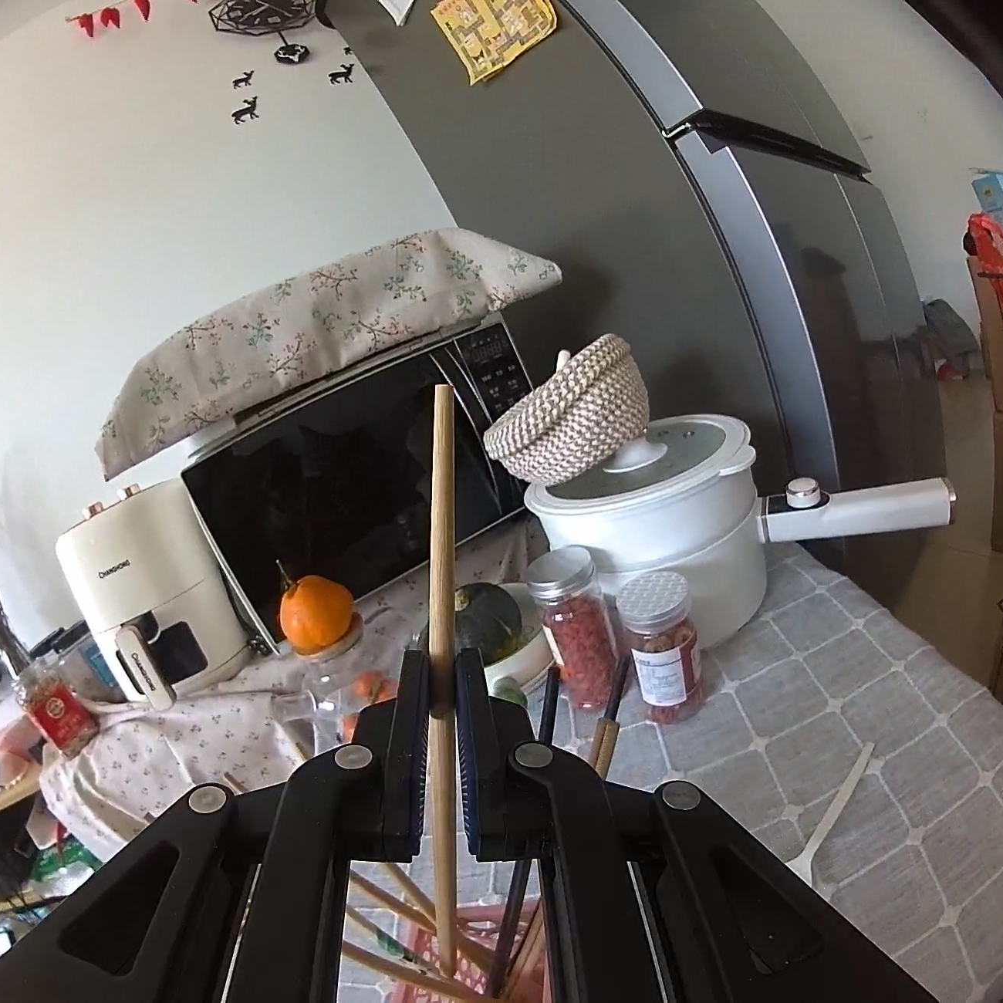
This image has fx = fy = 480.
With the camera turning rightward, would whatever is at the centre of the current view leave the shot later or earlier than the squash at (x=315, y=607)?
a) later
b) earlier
a
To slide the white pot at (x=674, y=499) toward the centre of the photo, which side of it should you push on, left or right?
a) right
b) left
a
